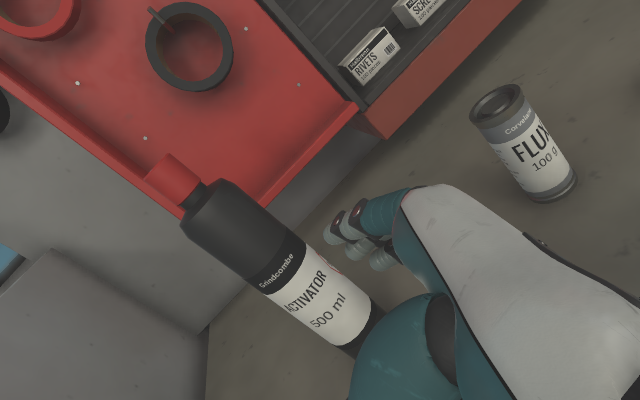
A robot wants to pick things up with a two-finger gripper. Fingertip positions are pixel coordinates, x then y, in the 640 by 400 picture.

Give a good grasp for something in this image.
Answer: [[475, 147], [546, 102]]

